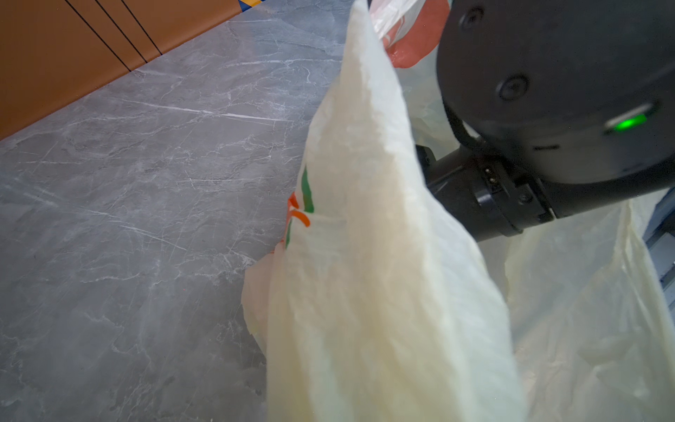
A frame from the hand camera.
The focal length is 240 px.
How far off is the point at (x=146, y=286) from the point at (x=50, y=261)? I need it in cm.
16 centimetres
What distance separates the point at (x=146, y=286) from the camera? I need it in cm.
31 centimetres
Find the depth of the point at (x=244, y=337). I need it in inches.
11 inches
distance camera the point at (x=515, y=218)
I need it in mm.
126 millimetres
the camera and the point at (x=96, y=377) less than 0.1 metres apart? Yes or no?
no
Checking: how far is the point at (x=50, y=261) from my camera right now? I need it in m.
0.34 metres
